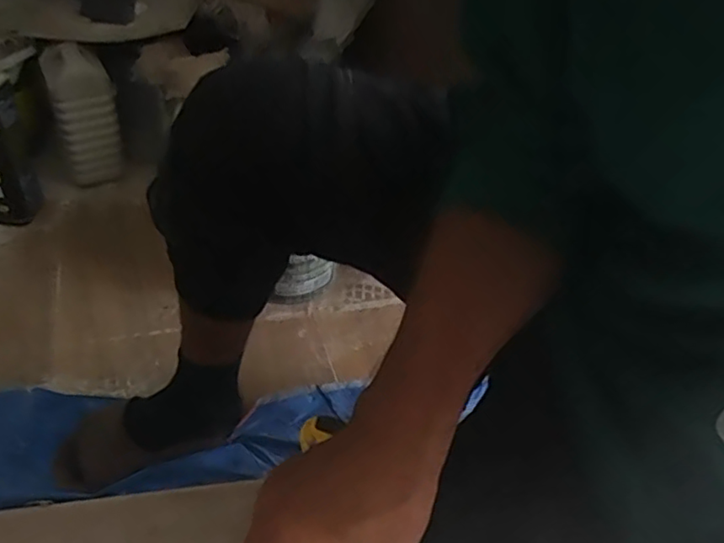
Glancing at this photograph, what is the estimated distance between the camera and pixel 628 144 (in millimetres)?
326

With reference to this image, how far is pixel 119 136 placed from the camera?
1132mm

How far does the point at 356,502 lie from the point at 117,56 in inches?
38.80

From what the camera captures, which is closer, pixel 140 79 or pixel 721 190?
pixel 721 190

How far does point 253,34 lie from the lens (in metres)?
1.12

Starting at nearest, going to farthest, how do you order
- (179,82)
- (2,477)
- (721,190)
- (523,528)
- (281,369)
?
(721,190), (523,528), (2,477), (281,369), (179,82)

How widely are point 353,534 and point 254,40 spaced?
3.282ft

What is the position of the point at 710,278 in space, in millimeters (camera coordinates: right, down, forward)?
(154, 5, 310)

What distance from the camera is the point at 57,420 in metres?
0.73

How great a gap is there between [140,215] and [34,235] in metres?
0.19

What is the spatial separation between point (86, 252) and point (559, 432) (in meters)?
0.85

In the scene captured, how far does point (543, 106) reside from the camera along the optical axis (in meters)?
0.36

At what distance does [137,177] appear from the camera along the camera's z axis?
3.783 feet

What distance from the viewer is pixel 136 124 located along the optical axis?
1.10 metres

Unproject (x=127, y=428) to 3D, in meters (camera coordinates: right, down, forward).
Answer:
(-0.298, 0.199, 0.729)

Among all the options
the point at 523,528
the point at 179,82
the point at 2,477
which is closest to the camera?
the point at 523,528

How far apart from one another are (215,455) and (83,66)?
2.329 feet

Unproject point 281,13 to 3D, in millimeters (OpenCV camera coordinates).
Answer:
(-150, -452, 1144)

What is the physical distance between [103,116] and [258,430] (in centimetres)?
67.0

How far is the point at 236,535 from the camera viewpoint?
2.070 feet

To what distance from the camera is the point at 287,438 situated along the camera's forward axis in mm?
776

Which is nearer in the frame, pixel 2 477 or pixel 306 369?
pixel 2 477

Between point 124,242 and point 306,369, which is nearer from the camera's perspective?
point 306,369
